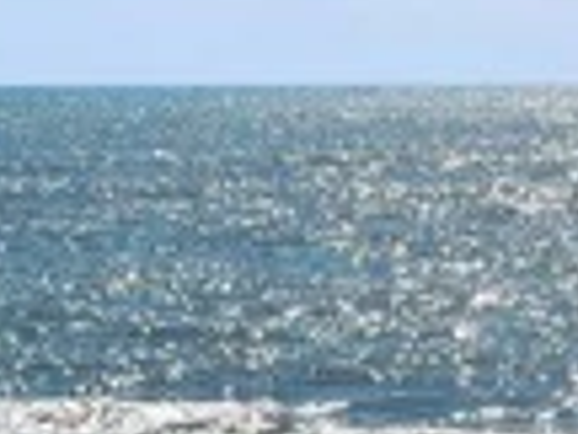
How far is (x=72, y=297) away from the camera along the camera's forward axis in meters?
74.3

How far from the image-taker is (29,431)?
45454 millimetres

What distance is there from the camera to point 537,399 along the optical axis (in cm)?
5097

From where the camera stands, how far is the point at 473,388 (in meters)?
52.8

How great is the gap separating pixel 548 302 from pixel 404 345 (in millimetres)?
12125

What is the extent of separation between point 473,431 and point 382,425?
133 cm

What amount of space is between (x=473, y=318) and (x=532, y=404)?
16726mm

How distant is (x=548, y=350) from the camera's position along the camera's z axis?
59.7 meters

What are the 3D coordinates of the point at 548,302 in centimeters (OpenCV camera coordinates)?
(538, 179, 7229)

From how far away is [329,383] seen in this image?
53.8 meters

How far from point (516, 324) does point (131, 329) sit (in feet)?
23.5

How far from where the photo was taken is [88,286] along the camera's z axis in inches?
3059

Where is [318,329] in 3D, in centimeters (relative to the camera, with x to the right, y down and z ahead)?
(55, 208, 6444)

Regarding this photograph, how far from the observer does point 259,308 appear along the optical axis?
70.5 m

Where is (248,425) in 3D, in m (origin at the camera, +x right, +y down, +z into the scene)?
(-0.52, 2.77, 46.50)

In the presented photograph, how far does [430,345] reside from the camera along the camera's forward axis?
199 ft
